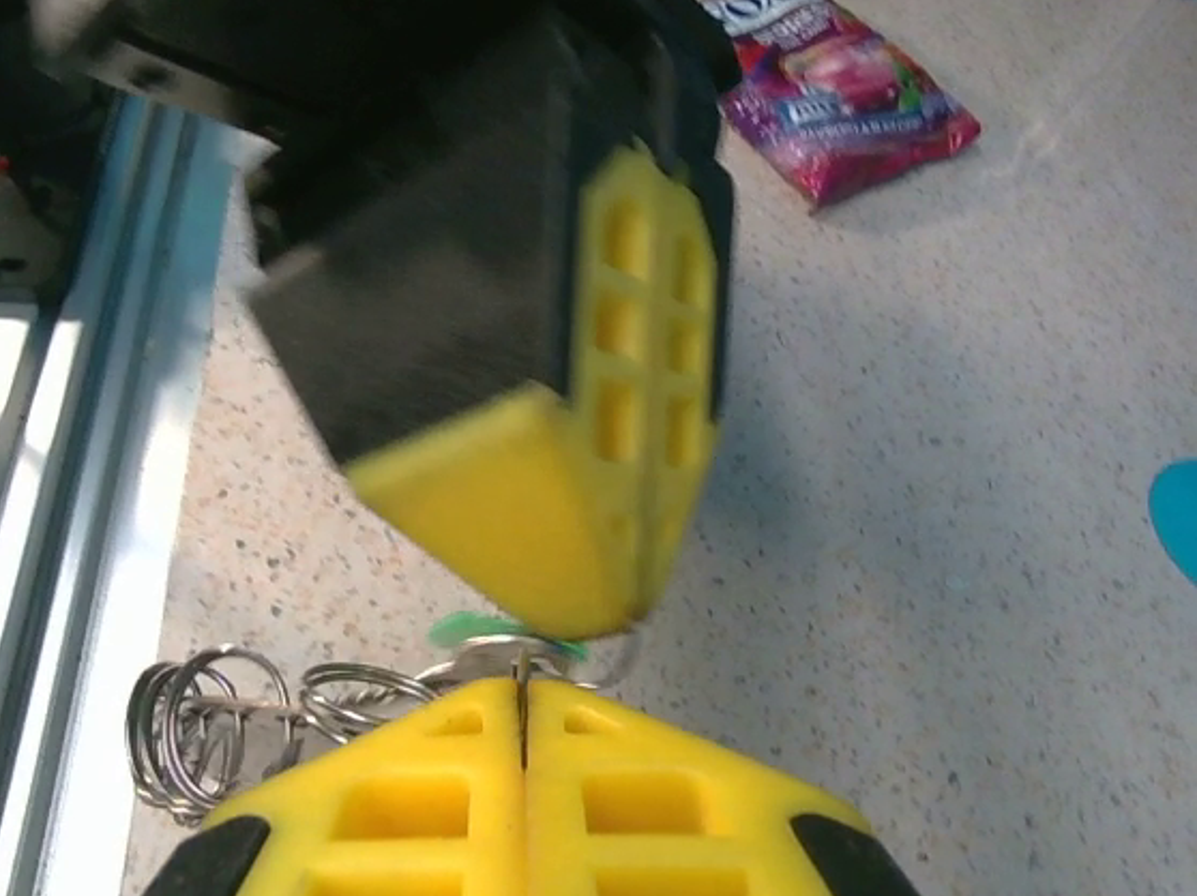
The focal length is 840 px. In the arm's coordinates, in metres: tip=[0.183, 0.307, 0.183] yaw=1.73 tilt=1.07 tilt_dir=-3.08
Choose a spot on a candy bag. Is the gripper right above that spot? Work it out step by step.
Candy bag: at (837, 106)
Going straight down, the gripper lands at: (412, 879)
Error right in the picture ≈ 0.186 m
Error up in the picture ≈ 0.340 m
Picture right, in the arm's axes = (cos(yaw), sin(yaw)) = (cos(1.73), sin(1.73)) = (-0.159, 0.987)
Picture up, in the arm's axes = (-sin(yaw), cos(yaw)) = (-0.987, -0.159)
Move = error right · picture right + error up · picture up = 0.186 · (-0.159, 0.987) + 0.340 · (-0.987, -0.159) = (-0.365, 0.130) m
Goal = tip + move = (0.183, 0.307) + (-0.365, 0.130) = (-0.182, 0.437) m
Length of the move = √((-0.365)² + 0.130²) = 0.387 m
Lined up (within 0.02 m)? 0.387 ≥ 0.02, so no
